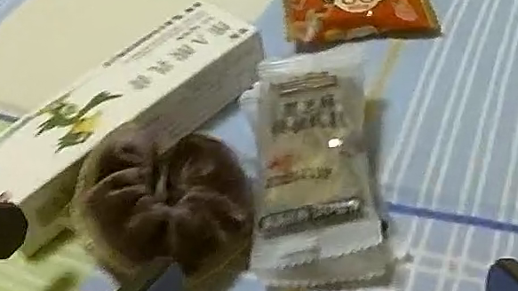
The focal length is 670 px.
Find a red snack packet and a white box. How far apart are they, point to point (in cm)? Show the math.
Red snack packet: at (362, 7), depth ≈ 29.0 cm
White box: at (184, 71), depth ≈ 24.8 cm
Offset across the image ≈ 7.5 cm
Depth offset = 29.0 − 24.8 = 4.2 cm
Total distance = √(offset across the image² + depth offset²) = √(7.5² + 4.2²) = 8.6 cm
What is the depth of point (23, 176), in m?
0.22
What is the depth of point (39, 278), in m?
0.21
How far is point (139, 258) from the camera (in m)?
0.19
